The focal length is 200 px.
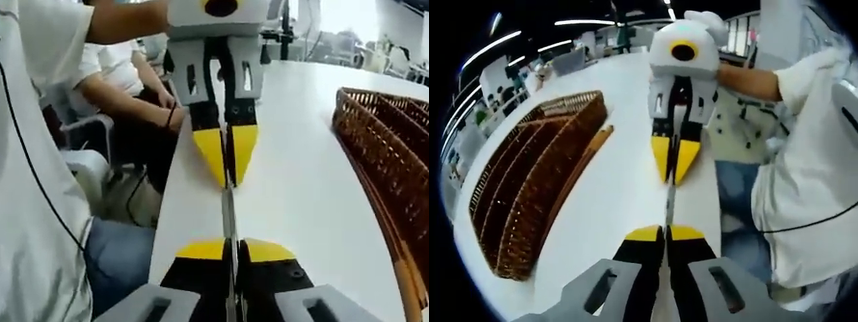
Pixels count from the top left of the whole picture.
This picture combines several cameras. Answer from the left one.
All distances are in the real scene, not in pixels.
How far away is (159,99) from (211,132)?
847 millimetres

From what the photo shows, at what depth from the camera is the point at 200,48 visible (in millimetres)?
150

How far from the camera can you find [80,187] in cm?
35.4

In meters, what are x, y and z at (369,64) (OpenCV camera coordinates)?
(2.604, -1.630, 2.418)

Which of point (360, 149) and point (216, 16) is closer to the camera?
point (216, 16)

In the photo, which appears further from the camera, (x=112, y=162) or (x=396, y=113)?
(x=112, y=162)

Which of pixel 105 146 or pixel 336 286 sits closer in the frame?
pixel 336 286

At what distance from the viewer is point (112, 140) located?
2.154ft

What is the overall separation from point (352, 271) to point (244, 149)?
12.2cm

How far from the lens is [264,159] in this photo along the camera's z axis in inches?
7.94

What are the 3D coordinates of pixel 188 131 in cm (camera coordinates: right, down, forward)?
(-3.2, -3.6, 25.0)

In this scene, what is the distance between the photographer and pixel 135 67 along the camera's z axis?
85.5 cm

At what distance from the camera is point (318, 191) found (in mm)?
161

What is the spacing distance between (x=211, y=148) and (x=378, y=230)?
153 millimetres

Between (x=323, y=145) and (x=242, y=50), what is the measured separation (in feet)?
0.47

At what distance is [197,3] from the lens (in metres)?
0.11

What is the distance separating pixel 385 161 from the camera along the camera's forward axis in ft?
0.45

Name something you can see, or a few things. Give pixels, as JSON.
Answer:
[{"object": "white shirt", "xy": [4, 176]}]
